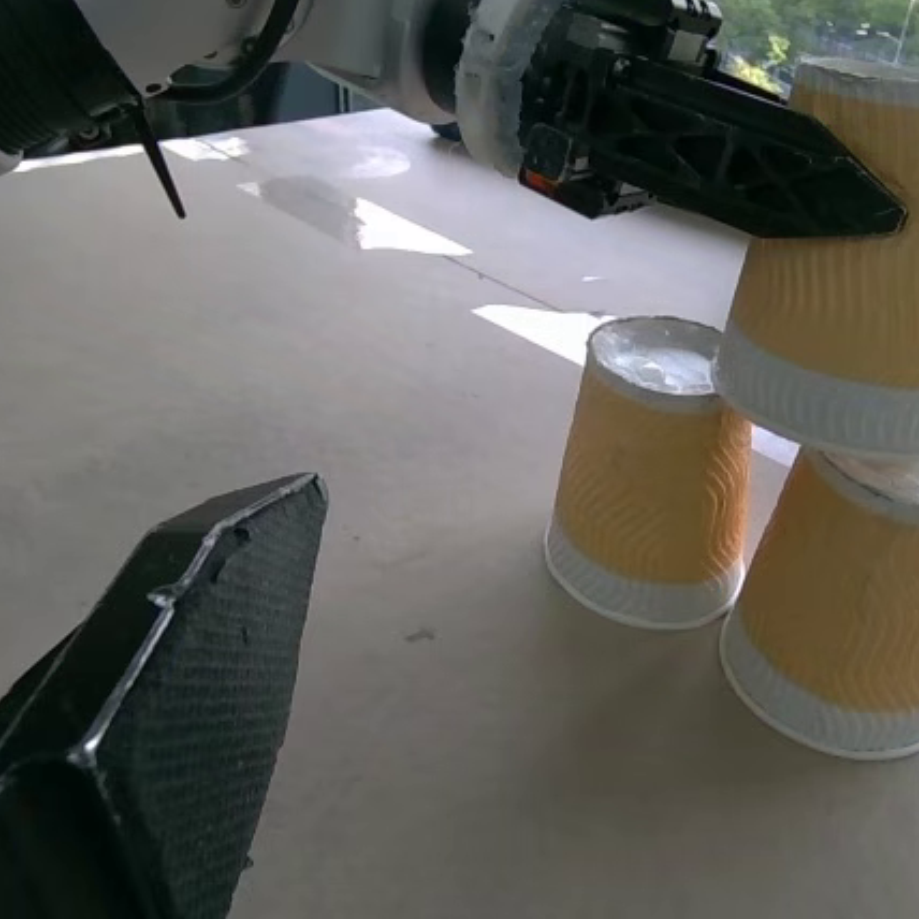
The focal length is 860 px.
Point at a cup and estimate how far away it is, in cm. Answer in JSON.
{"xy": [645, 531], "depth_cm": 26.8}
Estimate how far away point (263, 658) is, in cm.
8.4
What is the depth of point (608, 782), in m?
0.229
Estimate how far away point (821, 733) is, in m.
0.241
